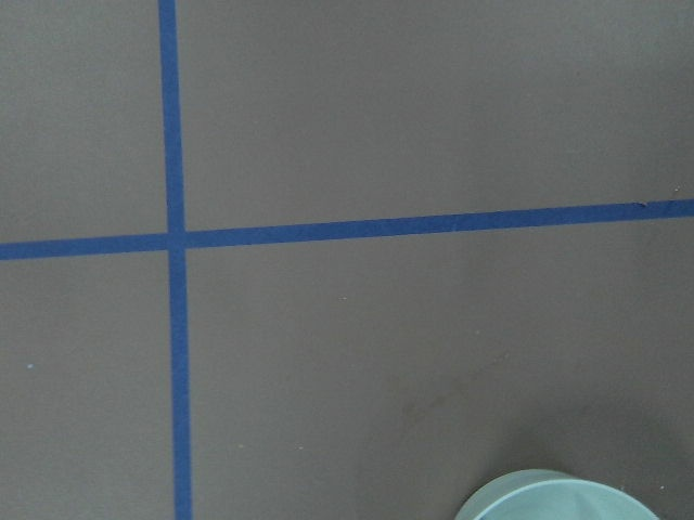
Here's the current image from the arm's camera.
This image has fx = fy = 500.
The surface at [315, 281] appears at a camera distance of 28.9 cm.
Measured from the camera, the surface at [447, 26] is 29.3 cm away.
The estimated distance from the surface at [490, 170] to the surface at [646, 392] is 15.4 cm.
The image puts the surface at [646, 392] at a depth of 28.4 cm.
